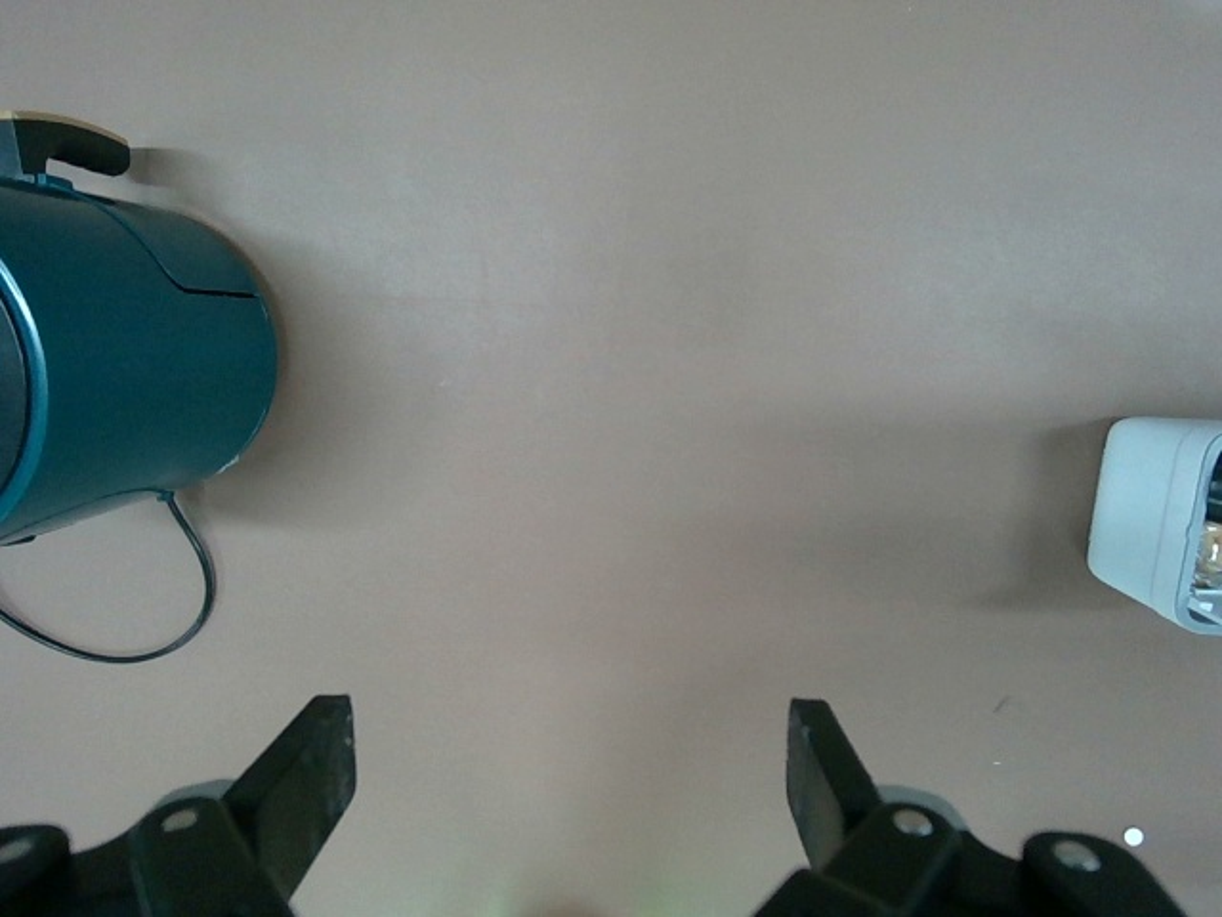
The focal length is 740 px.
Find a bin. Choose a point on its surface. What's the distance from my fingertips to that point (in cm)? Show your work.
Where the fingertips would meet: at (570, 746), depth ≈ 16.4 cm
Bin: at (1144, 512), depth ≈ 55.8 cm
Ahead = object depth − fingertip depth = 55.8 − 16.4 = 39.4 cm
Right of the fingertips ≈ 41.2 cm
Down from the fingertips ≈ -2.7 cm
Total distance = √(ahead² + right² + down²) = √(39.4² + 41.2² + (-2.7)²) = 57.1 cm
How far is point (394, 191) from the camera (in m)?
0.60
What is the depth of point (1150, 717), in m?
0.66
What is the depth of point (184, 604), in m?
0.66
